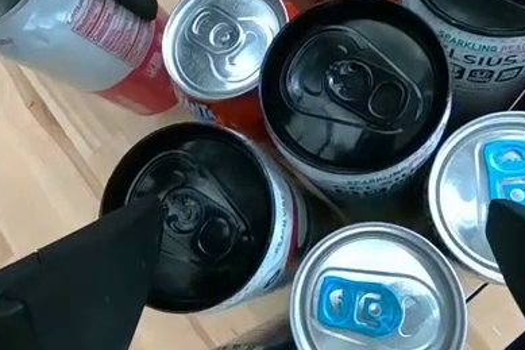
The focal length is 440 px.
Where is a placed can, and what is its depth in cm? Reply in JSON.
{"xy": [377, 303], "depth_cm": 13.2}
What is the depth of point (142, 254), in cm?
9.2
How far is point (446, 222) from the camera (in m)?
0.133
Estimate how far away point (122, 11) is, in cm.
20.9
